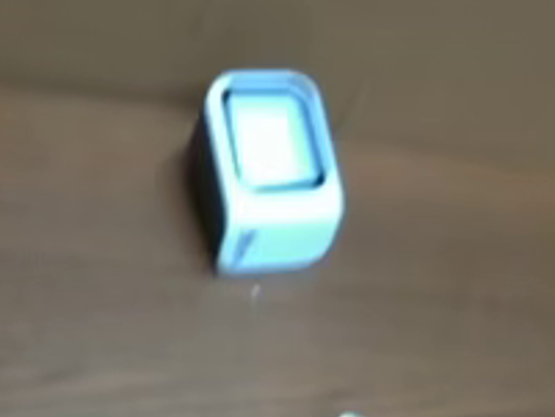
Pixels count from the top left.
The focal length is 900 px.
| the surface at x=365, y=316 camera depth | 0.67 metres |
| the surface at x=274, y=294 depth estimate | 0.65 metres |
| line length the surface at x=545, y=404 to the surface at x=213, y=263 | 0.26 metres |
